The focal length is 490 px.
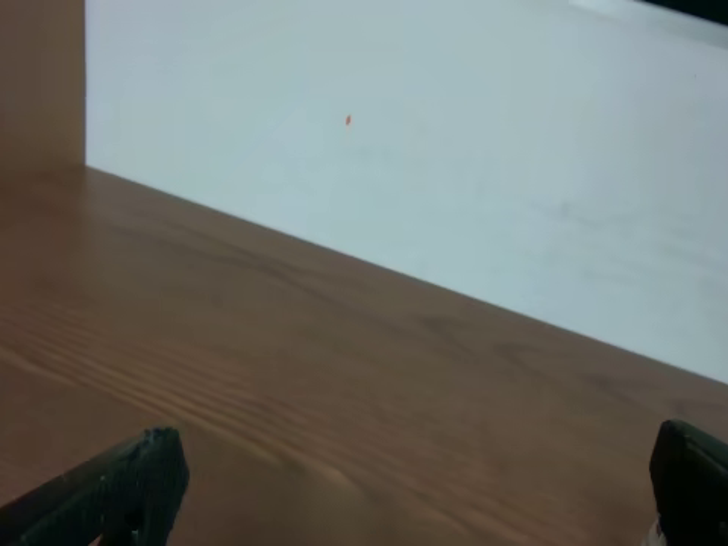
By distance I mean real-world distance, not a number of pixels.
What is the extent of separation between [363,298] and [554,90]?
1.016ft

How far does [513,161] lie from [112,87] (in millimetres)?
517

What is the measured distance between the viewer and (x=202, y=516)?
298 millimetres

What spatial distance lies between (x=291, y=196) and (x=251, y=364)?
283mm

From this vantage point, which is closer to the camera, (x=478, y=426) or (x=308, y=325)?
(x=478, y=426)

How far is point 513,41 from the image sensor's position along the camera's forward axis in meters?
0.505

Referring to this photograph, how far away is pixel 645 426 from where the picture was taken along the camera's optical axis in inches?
18.52

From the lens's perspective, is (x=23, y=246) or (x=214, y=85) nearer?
(x=23, y=246)

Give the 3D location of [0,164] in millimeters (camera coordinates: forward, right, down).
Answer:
(606, -419, -126)

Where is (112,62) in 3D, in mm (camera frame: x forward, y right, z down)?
(646, -315, -265)

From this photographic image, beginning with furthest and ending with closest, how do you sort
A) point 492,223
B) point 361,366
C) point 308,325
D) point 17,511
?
1. point 492,223
2. point 308,325
3. point 361,366
4. point 17,511

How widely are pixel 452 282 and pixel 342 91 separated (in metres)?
0.270

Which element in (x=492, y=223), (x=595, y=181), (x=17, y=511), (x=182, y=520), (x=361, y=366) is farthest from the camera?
(x=492, y=223)

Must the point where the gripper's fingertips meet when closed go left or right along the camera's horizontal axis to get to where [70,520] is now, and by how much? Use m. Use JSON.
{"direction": "left", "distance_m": 0.046}

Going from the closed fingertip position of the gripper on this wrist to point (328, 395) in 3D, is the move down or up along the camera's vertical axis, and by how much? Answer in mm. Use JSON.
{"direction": "down", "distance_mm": 68}

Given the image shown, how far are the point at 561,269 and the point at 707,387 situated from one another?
23.2 cm

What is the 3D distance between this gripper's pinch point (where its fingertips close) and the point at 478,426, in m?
0.350

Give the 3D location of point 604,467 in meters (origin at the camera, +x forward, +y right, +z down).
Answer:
(0.407, 0.208, 0.169)

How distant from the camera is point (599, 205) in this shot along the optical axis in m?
0.541

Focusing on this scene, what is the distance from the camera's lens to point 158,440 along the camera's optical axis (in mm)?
91

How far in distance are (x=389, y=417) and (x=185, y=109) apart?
1.548 feet

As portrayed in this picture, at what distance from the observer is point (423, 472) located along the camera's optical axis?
0.361m

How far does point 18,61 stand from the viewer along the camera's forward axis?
1.905 feet

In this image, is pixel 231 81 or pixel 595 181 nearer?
pixel 595 181

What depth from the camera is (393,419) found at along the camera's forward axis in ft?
1.331

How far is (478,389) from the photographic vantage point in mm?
466

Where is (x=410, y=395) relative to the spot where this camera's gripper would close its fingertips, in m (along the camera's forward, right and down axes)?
(0.343, 0.034, 0.075)
